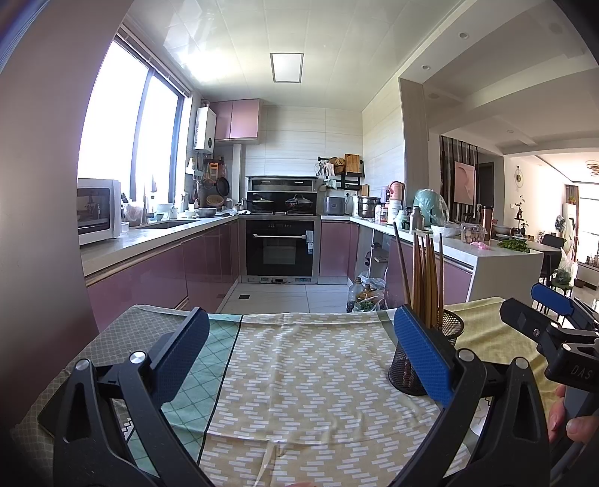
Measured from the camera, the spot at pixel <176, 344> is 7.7 cm away.
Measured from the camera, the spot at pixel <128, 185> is 140.1 cm away.
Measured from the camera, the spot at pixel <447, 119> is 242.5 cm away.
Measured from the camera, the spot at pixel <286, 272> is 265.4 cm away.
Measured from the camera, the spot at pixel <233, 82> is 203.8 cm away.
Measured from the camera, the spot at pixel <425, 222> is 165.2 cm away.
